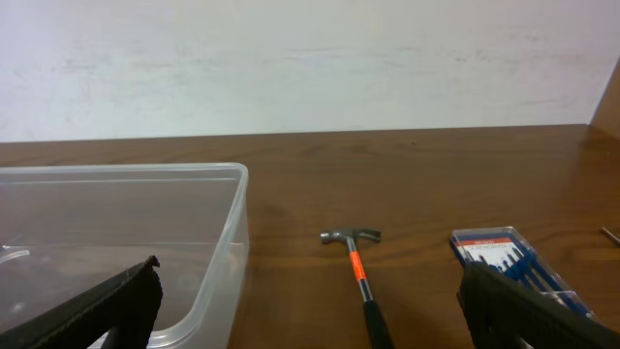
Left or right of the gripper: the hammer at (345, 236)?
right

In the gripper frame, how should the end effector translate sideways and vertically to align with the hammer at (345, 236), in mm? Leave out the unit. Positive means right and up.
[41, -139]

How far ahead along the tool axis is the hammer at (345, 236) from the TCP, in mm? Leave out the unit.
220

